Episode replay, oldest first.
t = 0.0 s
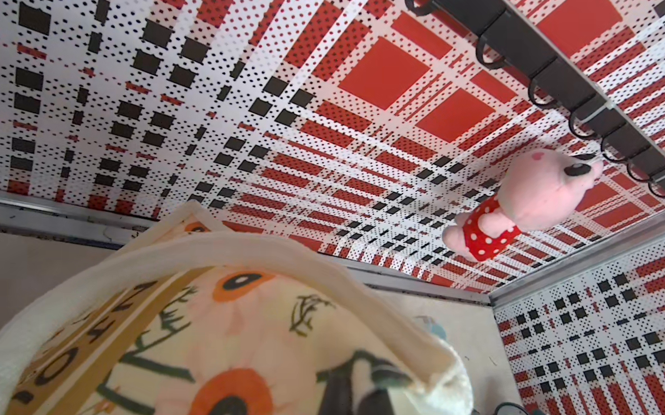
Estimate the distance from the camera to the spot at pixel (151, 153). about 44.9 cm
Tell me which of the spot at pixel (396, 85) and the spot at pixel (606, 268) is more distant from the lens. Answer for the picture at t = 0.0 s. the spot at pixel (606, 268)
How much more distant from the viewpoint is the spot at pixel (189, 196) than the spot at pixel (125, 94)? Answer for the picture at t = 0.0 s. about 16.4 cm
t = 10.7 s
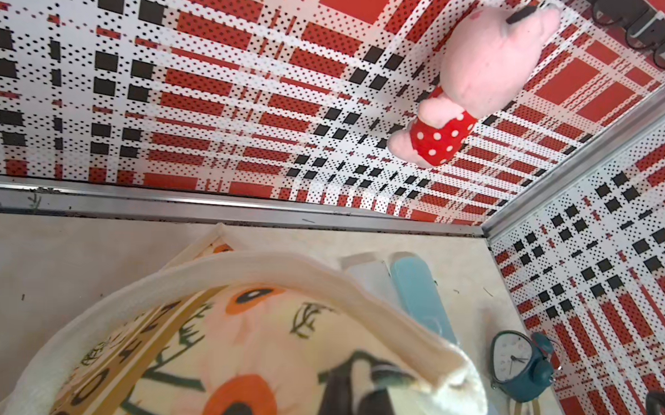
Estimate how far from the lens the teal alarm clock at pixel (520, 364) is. about 58.0 cm
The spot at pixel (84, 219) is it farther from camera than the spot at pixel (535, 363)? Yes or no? no
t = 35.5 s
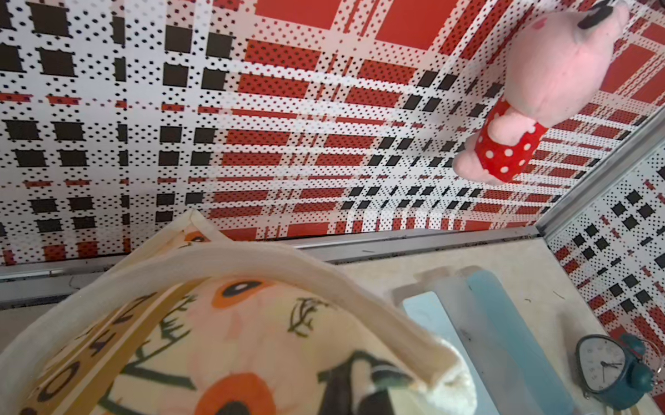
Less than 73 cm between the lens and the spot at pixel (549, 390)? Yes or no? yes
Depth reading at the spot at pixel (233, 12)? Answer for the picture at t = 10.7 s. about 35.2 cm
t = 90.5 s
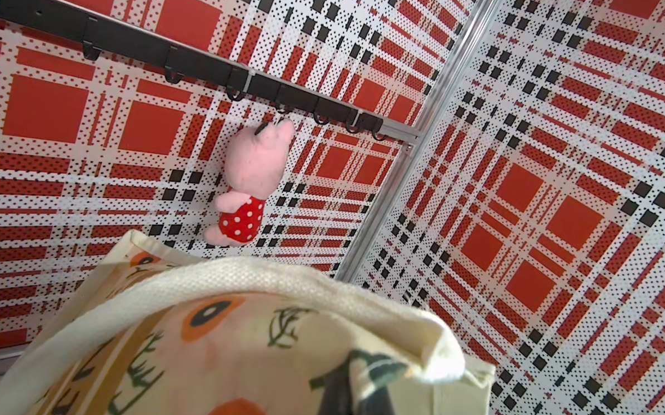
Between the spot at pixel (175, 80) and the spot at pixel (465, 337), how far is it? about 72.4 cm
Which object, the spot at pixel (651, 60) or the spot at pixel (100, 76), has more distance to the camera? the spot at pixel (651, 60)
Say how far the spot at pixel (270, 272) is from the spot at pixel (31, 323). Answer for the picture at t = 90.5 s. about 64.7 cm
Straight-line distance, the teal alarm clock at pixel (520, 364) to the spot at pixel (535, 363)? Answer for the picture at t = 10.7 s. about 2.3 cm
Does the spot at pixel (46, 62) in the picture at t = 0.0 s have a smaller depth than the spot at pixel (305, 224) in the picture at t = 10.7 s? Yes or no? yes
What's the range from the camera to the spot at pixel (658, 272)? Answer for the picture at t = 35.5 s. about 66.1 cm
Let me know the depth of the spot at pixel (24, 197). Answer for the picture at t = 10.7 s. about 45.5 cm
